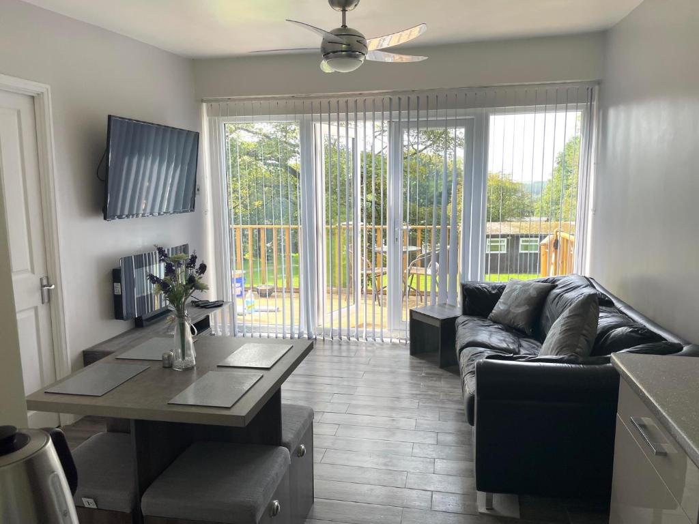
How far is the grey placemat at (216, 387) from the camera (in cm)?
195.4
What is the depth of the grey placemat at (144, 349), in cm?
248.2
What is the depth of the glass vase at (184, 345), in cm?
221.7
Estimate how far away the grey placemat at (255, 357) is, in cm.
236.7
